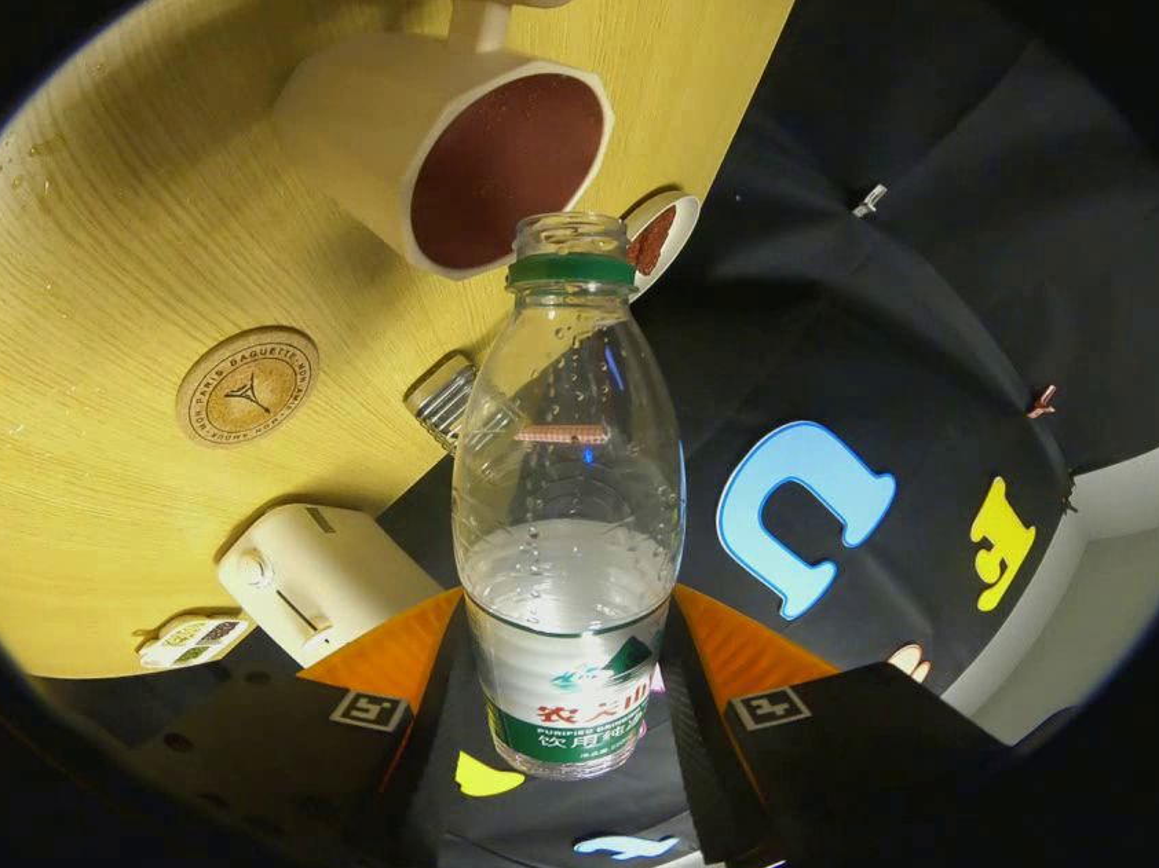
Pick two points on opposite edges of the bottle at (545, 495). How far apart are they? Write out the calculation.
Physical size: about 5.6 cm
Endpoints: (452, 495), (683, 495)
Size in pixels = 683 - 452 = 231 px
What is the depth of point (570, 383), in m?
0.098
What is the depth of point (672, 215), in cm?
51.5
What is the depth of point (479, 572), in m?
0.102
